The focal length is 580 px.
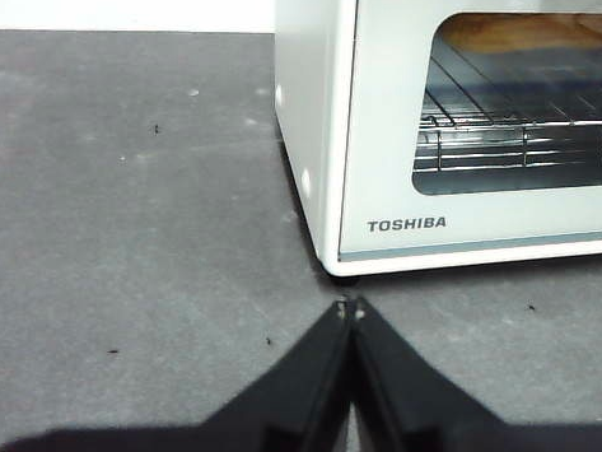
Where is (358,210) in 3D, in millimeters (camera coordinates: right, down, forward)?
(27, -7, 274)

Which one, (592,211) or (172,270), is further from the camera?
(172,270)

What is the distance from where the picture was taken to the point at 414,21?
0.224 meters

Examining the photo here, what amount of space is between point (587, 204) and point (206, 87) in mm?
378

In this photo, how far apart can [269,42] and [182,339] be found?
47.5 cm

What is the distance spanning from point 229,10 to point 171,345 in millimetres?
524

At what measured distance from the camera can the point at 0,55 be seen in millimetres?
616

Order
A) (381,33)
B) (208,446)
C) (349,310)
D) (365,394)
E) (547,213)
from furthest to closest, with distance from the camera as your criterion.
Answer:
1. (547,213)
2. (381,33)
3. (349,310)
4. (365,394)
5. (208,446)

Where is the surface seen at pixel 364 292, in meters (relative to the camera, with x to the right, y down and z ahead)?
(0.036, 0.037, 0.322)

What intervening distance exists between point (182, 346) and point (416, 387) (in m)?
0.216

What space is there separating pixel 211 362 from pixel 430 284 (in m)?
0.129

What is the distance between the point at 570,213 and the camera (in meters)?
0.297

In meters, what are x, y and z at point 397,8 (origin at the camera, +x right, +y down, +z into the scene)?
(0.038, -0.085, 0.219)

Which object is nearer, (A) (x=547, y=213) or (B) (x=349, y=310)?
(B) (x=349, y=310)

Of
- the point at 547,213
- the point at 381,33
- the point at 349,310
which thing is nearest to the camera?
the point at 349,310

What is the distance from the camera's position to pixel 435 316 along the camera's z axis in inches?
12.10

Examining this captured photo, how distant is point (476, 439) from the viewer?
0.055m

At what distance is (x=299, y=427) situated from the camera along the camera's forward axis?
0.257 ft

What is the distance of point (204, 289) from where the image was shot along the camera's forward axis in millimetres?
322

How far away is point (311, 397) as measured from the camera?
0.087 m

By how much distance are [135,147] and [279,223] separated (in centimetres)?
15.2

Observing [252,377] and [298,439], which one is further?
[252,377]

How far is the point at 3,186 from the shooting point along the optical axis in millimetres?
404
